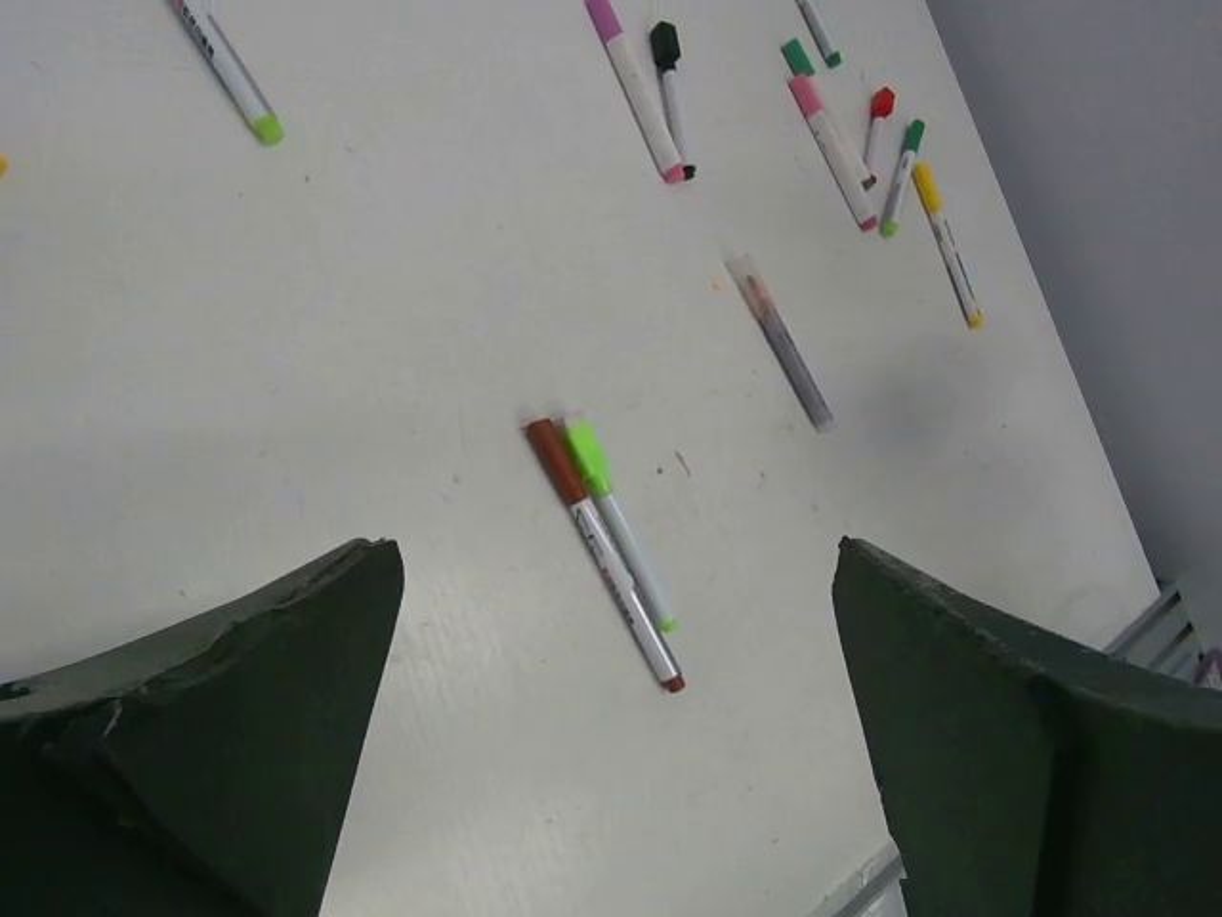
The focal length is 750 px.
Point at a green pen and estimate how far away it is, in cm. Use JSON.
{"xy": [579, 434], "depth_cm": 34.9}
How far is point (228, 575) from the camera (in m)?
0.264
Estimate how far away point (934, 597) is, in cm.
10.8
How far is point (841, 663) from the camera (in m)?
0.421
